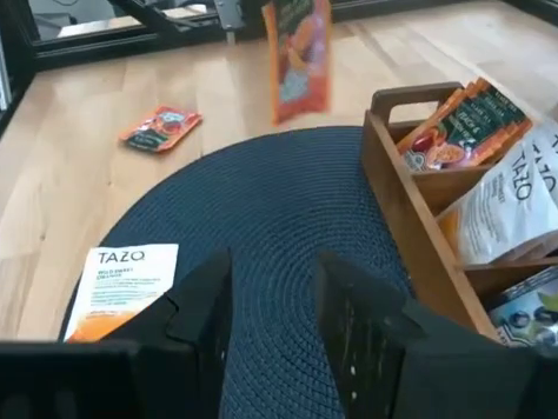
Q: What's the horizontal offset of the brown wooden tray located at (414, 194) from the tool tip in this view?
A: I'd say 3.9 in to the right.
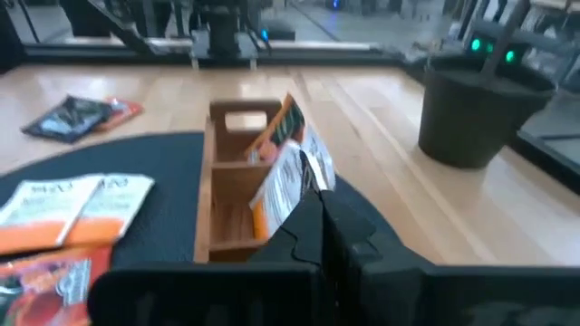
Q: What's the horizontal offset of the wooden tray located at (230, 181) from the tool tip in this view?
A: I'd say 2.2 in to the left.
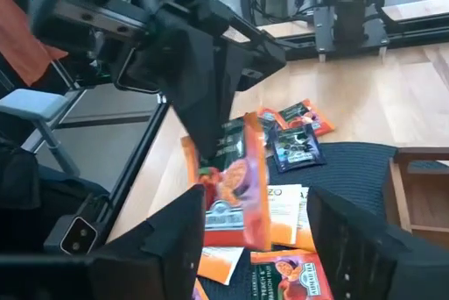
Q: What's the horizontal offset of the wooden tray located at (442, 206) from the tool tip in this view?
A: I'd say 8.4 in to the right.
